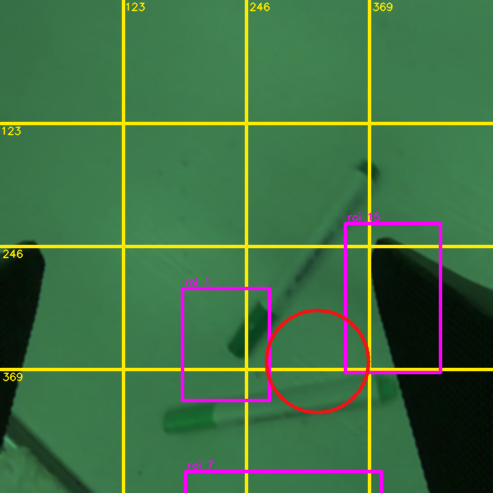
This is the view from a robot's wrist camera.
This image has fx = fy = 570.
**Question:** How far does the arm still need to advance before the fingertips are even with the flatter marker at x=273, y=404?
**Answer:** 0.4 inches.

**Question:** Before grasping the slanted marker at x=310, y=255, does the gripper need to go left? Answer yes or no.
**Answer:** No.

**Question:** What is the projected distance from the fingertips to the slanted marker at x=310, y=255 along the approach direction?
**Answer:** 2.8 inches.

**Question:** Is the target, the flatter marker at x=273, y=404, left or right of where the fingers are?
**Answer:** Right.

